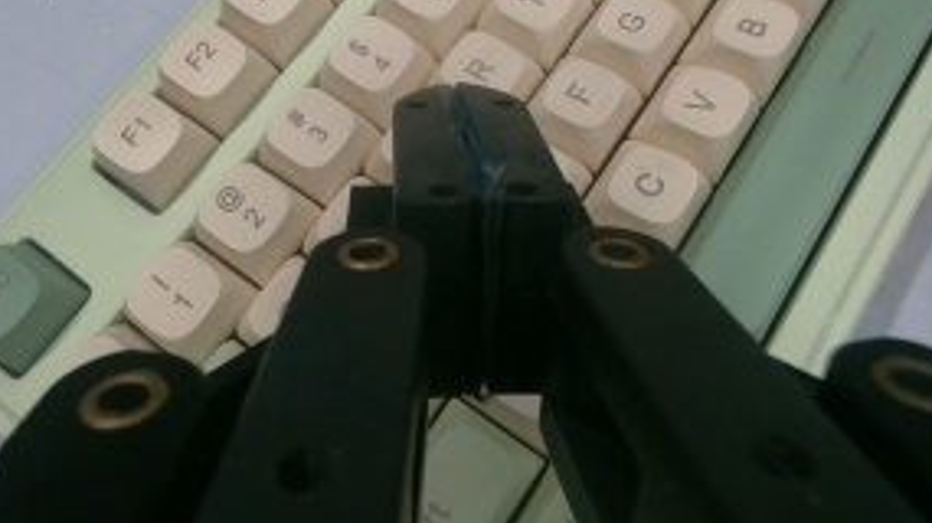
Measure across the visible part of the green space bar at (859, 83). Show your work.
Physical span ≈ 1.8 cm
Edge pixels: (801, 50), (892, 102)
Span in pixels = √((892 - 801)² + (102 - 50)²) = 105 px
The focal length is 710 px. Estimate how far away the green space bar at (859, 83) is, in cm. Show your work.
Distance = focal length · physical span / span in pixels = 710 · 1.8 / 105 = 12.2 cm
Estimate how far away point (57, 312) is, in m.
0.13
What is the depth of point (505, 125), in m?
0.10
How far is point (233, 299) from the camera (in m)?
0.12
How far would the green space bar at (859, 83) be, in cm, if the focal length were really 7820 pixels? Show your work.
Distance = focal length · physical span / span in pixels = 7820 · 1.8 / 105 = 134.1 cm
